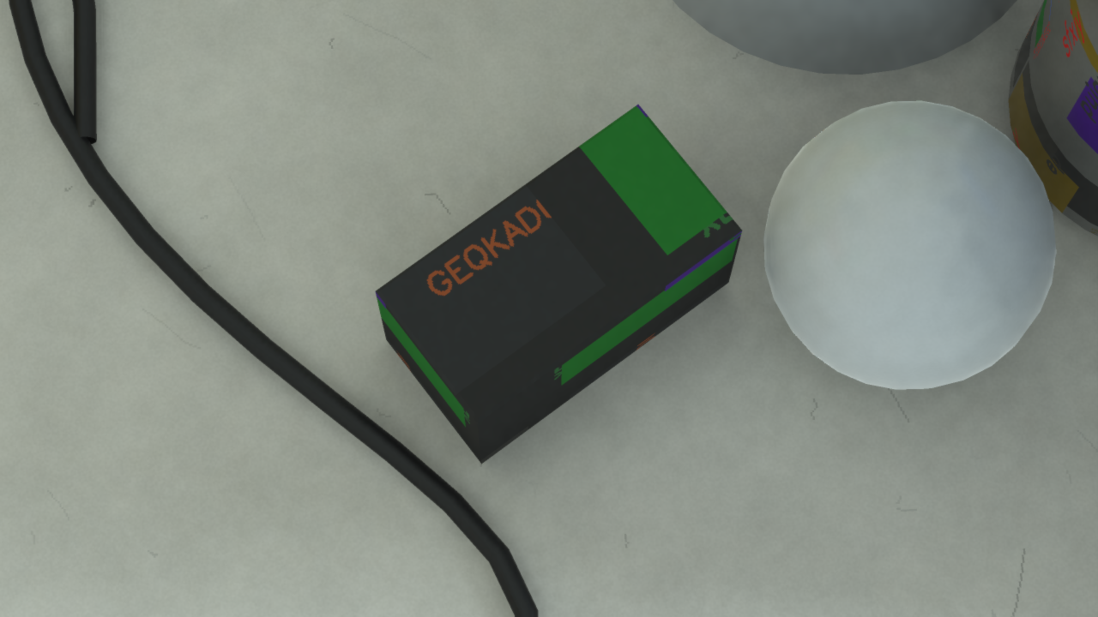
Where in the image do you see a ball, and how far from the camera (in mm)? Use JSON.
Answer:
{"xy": [909, 245], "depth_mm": 514}

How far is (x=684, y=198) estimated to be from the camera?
1.776 ft

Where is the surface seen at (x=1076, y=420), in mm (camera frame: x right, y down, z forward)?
(127, 27, 570)

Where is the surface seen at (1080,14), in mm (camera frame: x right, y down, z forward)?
(115, -64, 512)

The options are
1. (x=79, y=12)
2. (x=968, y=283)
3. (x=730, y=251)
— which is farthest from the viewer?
(x=79, y=12)

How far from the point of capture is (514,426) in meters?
0.554

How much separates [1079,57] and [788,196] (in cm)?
7.1

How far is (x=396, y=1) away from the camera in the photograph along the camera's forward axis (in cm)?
60.0

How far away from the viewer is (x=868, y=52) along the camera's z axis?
58.2 centimetres

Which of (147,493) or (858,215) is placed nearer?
(858,215)

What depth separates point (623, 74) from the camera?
1.952 feet

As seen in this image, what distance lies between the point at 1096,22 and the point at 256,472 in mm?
220

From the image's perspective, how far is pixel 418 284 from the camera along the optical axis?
1.756 feet

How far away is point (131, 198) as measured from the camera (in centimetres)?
58.5

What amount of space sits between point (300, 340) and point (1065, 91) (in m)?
0.190

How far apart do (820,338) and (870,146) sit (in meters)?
0.045

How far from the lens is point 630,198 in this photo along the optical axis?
541mm
